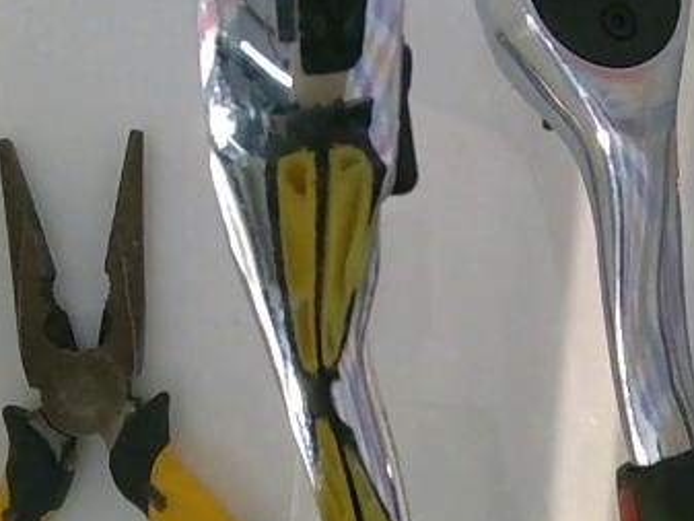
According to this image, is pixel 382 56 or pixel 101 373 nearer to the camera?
pixel 382 56

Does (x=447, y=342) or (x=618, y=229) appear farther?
(x=447, y=342)

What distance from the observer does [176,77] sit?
0.624 ft

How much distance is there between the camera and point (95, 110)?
18.9 cm

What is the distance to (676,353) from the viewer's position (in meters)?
0.11

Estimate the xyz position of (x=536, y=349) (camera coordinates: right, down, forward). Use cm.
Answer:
(4.5, 2.1, 19.2)

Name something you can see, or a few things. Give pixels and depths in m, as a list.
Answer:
- pliers (75, 384): 0.180 m
- chrome ratchet (307, 136): 0.063 m

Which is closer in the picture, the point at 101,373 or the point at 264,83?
the point at 264,83

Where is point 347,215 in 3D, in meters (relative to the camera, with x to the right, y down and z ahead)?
(0.000, -0.004, 0.064)

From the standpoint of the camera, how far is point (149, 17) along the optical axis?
0.19m

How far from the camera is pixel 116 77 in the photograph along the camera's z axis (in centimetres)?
19.0

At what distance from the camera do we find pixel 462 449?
191mm

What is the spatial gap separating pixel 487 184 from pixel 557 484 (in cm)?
7.4

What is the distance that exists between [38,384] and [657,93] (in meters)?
0.14

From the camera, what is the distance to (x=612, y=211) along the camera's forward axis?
0.361 ft

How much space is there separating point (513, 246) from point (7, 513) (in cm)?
13.0

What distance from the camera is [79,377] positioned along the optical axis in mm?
180

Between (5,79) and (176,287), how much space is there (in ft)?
0.20
